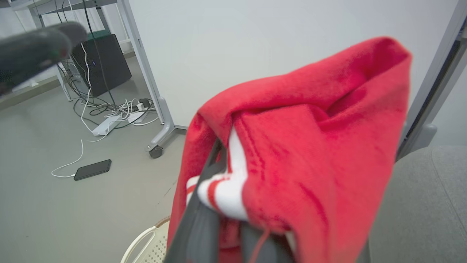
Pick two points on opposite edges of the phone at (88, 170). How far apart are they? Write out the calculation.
True size ≈ 16.7 cm
Edge pixels: (75, 174), (110, 164)
Size in pixels = √((110 − 75)² + (174 − 164)²) = 36 px
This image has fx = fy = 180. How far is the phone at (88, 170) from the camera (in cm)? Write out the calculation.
Depth = focal length × true size ÷ size in pixels = 180 × 16.7 ÷ 36 = 83.5 cm
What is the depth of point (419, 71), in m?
0.45
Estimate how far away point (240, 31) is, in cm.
56.4
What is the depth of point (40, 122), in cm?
133.5
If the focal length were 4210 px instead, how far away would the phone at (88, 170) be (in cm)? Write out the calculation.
Depth = focal length × true size ÷ size in pixels = 4210 × 16.7 ÷ 36 = 1953.0 cm
